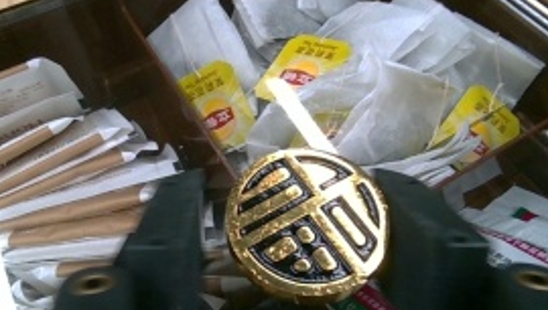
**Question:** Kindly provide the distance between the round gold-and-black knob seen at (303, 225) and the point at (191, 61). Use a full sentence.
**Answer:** Between the round gold-and-black knob seen at (303, 225) and the point at (191, 61), the distance is 10.8cm.

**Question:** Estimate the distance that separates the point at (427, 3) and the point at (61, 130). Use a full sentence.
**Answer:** The distance from the point at (427, 3) to the point at (61, 130) is 14.4cm.

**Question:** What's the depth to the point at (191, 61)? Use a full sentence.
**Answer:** The z-distance from the camera to the point at (191, 61) is 17.0cm.

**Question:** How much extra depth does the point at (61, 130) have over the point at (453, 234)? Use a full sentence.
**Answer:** The additional distance from the camera to the point at (61, 130), beyond the point at (453, 234), is 7.7cm.

